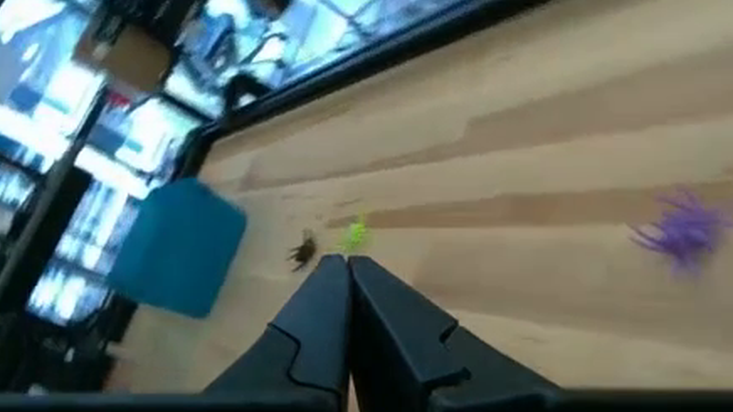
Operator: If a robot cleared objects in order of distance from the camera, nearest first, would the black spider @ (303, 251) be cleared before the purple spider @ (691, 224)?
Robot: No.
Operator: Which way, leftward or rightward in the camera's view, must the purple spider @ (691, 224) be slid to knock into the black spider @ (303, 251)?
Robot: Leftward.
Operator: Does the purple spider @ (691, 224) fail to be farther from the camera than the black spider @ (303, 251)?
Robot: Yes.
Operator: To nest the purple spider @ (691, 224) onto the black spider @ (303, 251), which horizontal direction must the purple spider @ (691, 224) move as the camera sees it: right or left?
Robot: Left.
